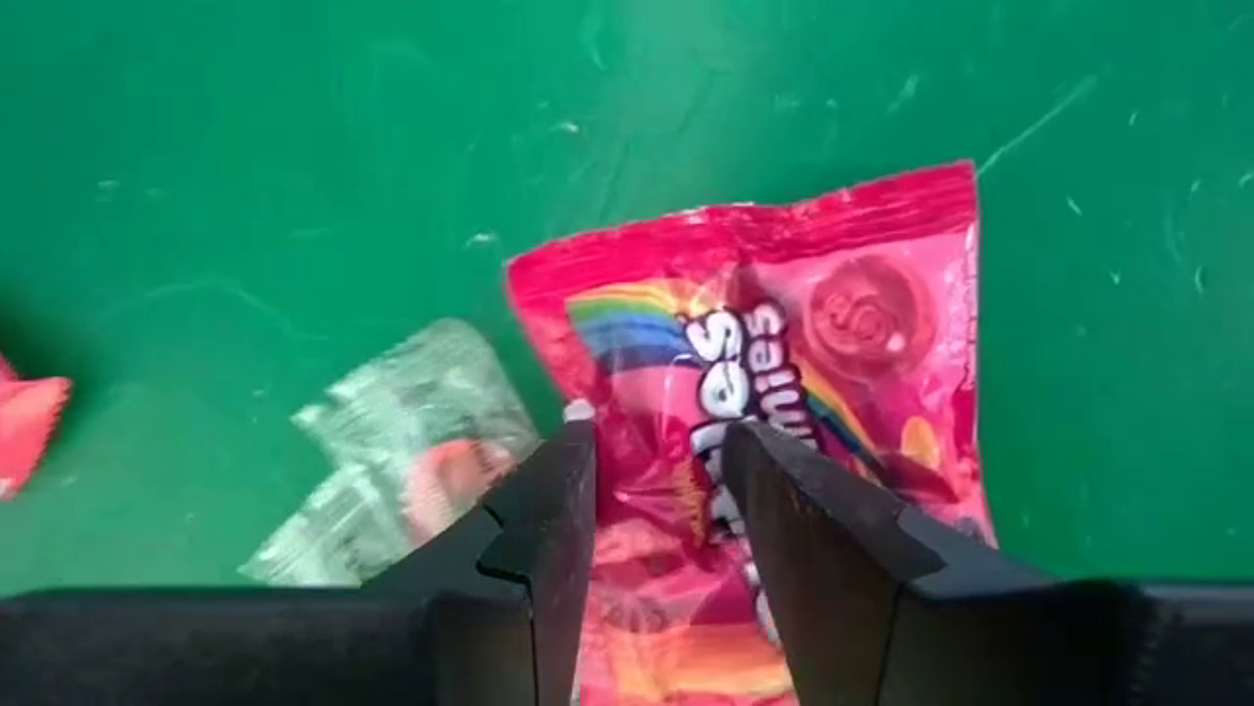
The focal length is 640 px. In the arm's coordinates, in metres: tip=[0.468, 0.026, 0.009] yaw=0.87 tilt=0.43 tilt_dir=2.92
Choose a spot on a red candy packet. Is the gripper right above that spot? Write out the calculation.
Red candy packet: at (796, 424)
Where the gripper would land: (685, 457)
Error right in the image ≈ 0.018 m
Error up in the image ≈ 0.006 m
Image right, in the arm's axes = (cos(yaw), sin(yaw)) = (cos(0.87), sin(0.87)) = (0.645, 0.764)
Image up, in the arm's axes = (-sin(yaw), cos(yaw)) = (-0.764, 0.645)
Move = error right × image right + error up × image up = 0.018 × (0.645, 0.764) + 0.006 × (-0.764, 0.645) = (0.007, 0.018) m
Target = tip + move = (0.468, 0.026) + (0.007, 0.018) = (0.475, 0.044) m
Length of the move = √(0.007² + 0.018²) = 0.019 m
Lined up (within 0.02 m)? 0.019 < 0.02, so yes
